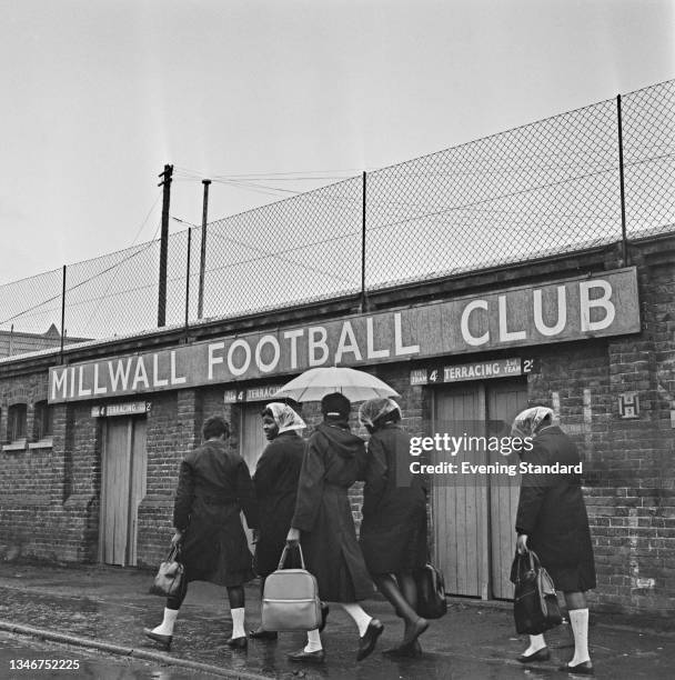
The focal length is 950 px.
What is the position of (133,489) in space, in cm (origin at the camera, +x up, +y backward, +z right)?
(-237, -1503, -323)

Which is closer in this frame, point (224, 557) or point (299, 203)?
point (224, 557)

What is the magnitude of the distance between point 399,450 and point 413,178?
5200mm

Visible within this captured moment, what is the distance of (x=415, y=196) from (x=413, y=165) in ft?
1.30

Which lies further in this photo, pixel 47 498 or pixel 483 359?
pixel 47 498

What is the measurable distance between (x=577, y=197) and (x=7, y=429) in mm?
11875

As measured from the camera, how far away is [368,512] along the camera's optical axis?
24.7ft

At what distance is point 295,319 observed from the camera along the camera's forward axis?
12602mm

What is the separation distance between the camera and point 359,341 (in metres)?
11.5

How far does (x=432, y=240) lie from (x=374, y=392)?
9.56 feet

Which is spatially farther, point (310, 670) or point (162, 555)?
point (162, 555)

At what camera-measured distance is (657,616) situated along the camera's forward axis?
8.61m

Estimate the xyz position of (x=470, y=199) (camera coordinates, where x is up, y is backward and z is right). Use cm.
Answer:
(165, -1117, 156)

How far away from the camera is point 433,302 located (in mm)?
10797

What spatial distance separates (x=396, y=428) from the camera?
764 centimetres

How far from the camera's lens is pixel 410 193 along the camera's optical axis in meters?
11.8

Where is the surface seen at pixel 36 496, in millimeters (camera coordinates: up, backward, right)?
(-2733, -16625, -5281)

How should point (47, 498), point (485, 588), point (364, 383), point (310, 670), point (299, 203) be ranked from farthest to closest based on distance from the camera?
1. point (47, 498)
2. point (299, 203)
3. point (485, 588)
4. point (364, 383)
5. point (310, 670)

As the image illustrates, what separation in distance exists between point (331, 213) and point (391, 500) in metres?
6.06

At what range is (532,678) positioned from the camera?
666 cm

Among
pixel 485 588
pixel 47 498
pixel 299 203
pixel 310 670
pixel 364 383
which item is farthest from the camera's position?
pixel 47 498

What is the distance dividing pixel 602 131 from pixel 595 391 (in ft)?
9.27

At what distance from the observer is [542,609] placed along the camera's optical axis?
6703 millimetres
